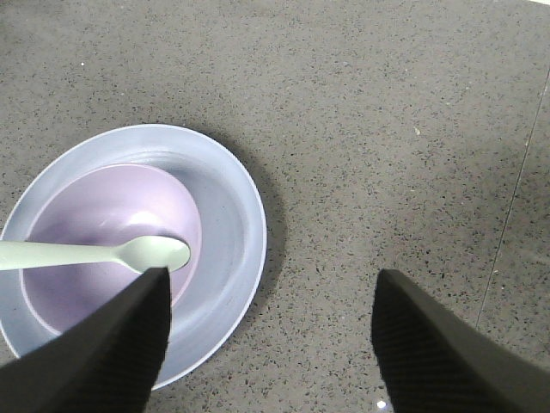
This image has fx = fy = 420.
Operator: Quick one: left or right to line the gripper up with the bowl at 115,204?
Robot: Left.
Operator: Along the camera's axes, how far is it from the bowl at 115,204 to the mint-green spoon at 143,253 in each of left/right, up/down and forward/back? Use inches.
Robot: Right 1.2 inches, down 1.5 inches, back 0.9 inches.
